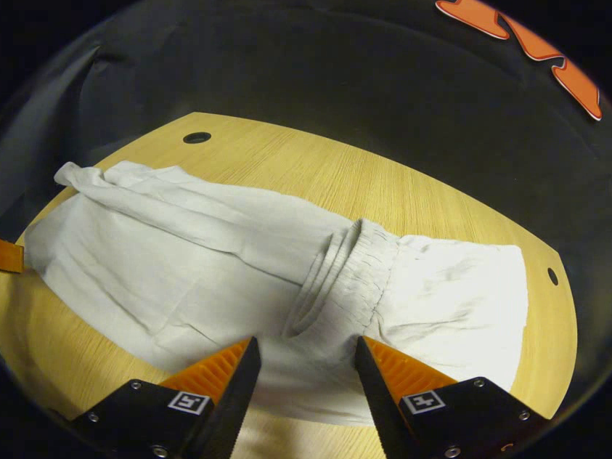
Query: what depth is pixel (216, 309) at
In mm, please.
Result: around 161 millimetres
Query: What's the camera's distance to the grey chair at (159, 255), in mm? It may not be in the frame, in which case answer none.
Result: none
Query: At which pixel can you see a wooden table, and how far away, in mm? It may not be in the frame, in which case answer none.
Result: (456, 200), 410 millimetres
